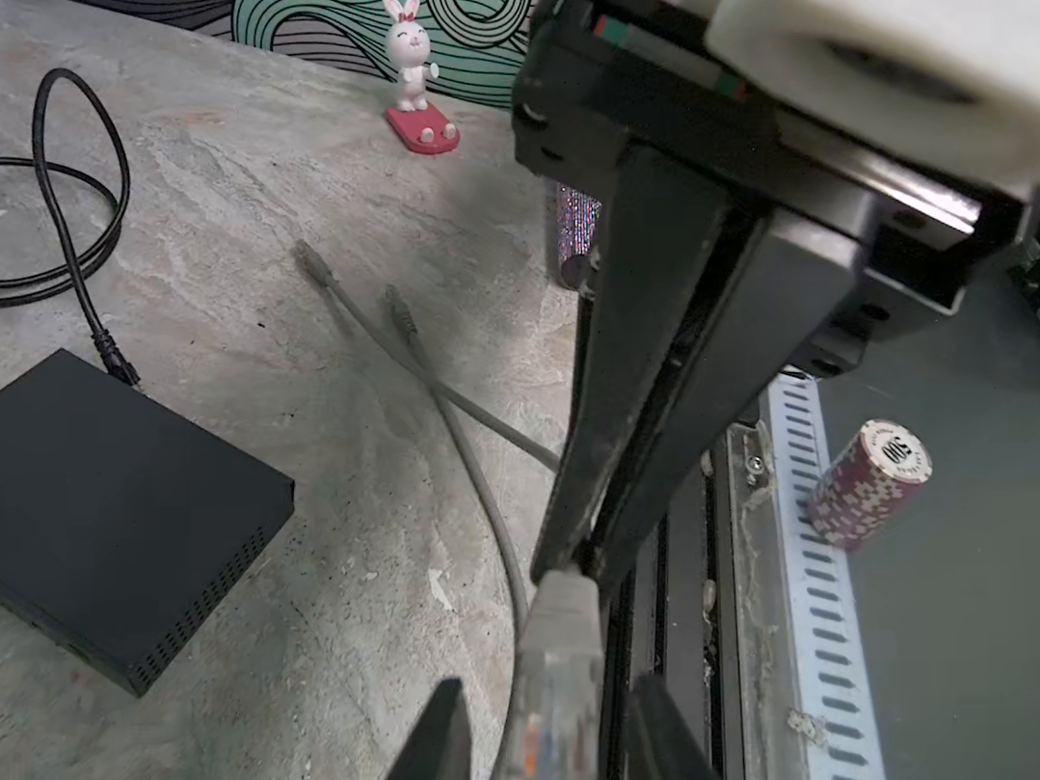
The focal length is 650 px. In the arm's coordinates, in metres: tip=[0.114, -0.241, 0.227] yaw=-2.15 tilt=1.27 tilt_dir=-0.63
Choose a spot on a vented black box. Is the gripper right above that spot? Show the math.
Vented black box: pixel (100, 516)
Spot straight below the gripper: (540, 705)
Offset right in the picture ~ -0.180 m
Offset up in the picture ~ 0.132 m
Picture right, in the arm's axes = (cos(yaw), sin(yaw)) = (cos(-2.15), sin(-2.15)) = (-0.547, -0.837)
Picture up, in the arm's axes = (-sin(yaw), cos(yaw)) = (0.837, -0.547)
Move = offset right * picture right + offset up * picture up = -0.180 * (-0.547, -0.837) + 0.132 * (0.837, -0.547) = (0.209, 0.078) m
Target = tip + move = (0.114, -0.241) + (0.209, 0.078) = (0.323, -0.163) m
Length of the move = sqrt(0.209**2 + 0.078**2) = 0.223 m
Lined up (within 0.02 m)? 0.223 >= 0.02, so no
